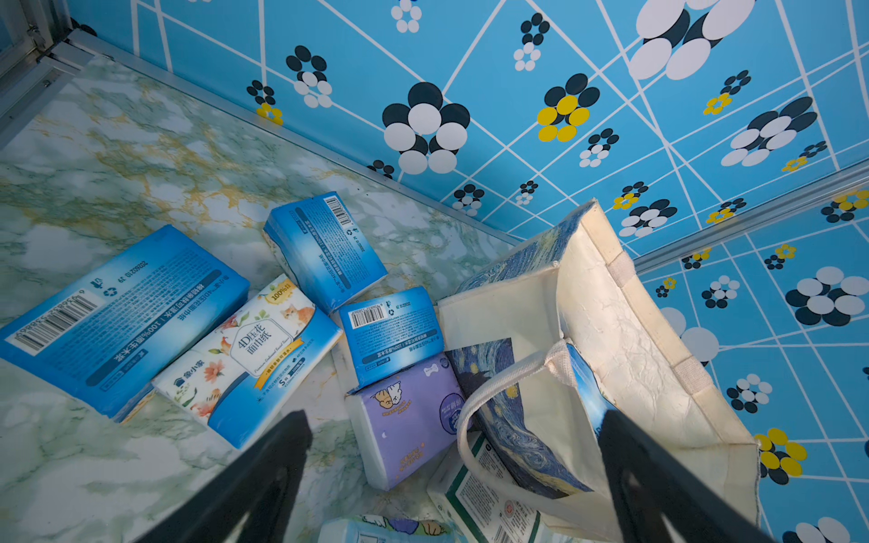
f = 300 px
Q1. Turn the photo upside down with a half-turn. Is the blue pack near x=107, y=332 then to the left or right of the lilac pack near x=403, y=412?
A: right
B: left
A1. A

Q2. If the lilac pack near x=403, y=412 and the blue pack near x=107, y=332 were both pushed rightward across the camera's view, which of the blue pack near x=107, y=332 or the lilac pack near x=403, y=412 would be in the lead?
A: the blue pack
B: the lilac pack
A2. B

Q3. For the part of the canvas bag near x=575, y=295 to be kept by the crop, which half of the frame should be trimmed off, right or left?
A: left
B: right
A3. A

